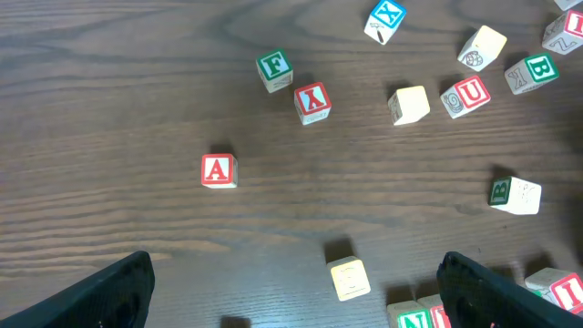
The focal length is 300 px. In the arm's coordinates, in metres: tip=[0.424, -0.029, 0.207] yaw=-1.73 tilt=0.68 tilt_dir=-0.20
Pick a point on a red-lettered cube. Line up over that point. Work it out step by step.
Red-lettered cube: at (219, 174)
Spot straight below the gripper: (285, 243)
Error right in the image ≈ -0.064 m
Error up in the image ≈ 0.066 m
Image right, in the arm's axes = (cos(yaw), sin(yaw)) = (cos(-1.73), sin(-1.73)) = (-0.159, -0.987)
Image up, in the arm's axes = (-sin(yaw), cos(yaw)) = (0.987, -0.159)
Move = error right * image right + error up * image up = -0.064 * (-0.159, -0.987) + 0.066 * (0.987, -0.159) = (0.075, 0.053) m
Target = tip + move = (0.424, -0.029) + (0.075, 0.053) = (0.499, 0.024) m
Length of the move = sqrt(0.075^2 + 0.053^2) = 0.092 m
Lined up before the move (within 0.02 m)? 0.092 >= 0.02, so no
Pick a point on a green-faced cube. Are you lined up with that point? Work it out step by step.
Green-faced cube: at (274, 65)
Spot straight below the gripper: (285, 243)
Error right in the image ≈ -0.014 m
Error up in the image ≈ 0.181 m
Image right, in the arm's axes = (cos(yaw), sin(yaw)) = (cos(-1.73), sin(-1.73)) = (-0.159, -0.987)
Image up, in the arm's axes = (-sin(yaw), cos(yaw)) = (0.987, -0.159)
Move = error right * image right + error up * image up = -0.014 * (-0.159, -0.987) + 0.181 * (0.987, -0.159) = (0.181, -0.015) m
Target = tip + move = (0.424, -0.029) + (0.181, -0.015) = (0.605, -0.044) m
Length of the move = sqrt(0.181^2 + (-0.015)^2) = 0.182 m
Lined up (within 0.02 m)? 0.182 >= 0.02, so no
